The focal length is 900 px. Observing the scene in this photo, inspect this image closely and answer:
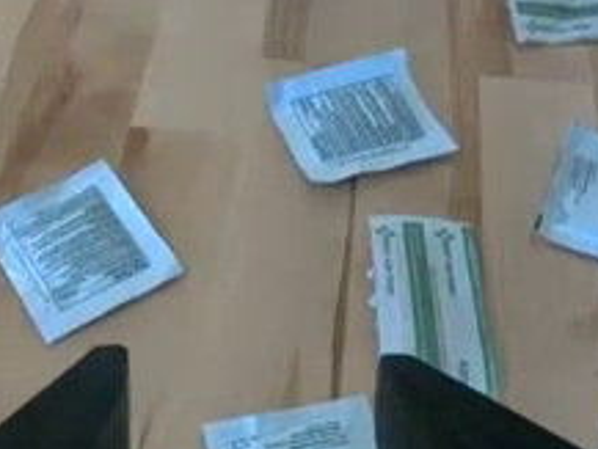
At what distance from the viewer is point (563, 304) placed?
0.298 meters

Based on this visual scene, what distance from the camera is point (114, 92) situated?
35.1 cm

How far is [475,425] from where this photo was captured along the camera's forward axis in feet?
0.285

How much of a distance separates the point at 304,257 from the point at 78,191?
85 mm

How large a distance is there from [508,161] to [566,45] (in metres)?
0.071

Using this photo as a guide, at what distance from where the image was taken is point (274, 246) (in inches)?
12.06

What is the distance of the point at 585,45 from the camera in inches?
14.84

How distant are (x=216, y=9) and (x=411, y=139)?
0.107 metres

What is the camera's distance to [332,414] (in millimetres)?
269

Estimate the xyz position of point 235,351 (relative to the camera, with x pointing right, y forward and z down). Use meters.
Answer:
(-0.021, 0.281, 0.040)

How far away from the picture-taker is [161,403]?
0.268m

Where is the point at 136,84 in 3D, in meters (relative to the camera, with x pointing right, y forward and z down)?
(-0.066, 0.353, -0.056)

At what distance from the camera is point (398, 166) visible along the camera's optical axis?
13.03 inches

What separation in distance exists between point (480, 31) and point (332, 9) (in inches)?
2.43

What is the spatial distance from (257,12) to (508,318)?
172mm

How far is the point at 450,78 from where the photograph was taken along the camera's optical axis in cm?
36.1

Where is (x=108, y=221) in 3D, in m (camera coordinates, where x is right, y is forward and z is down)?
(-0.067, 0.308, -0.001)

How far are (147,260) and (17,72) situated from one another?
0.371 feet
